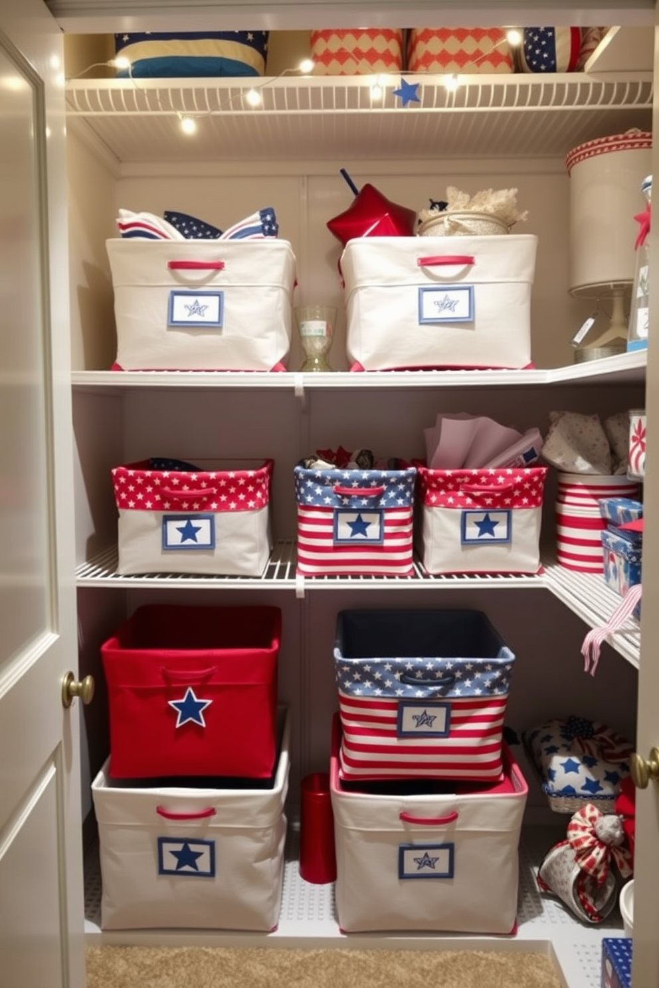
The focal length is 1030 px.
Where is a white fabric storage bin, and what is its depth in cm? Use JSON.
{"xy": [192, 852], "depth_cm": 205.3}
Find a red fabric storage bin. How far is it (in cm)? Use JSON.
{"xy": [194, 692], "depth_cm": 206.0}
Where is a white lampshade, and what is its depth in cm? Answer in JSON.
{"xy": [606, 212], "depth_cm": 205.7}
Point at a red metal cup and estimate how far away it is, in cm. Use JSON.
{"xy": [316, 830], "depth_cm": 219.9}
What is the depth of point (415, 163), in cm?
232.7
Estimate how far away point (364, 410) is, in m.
2.384
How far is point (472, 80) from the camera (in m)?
2.006
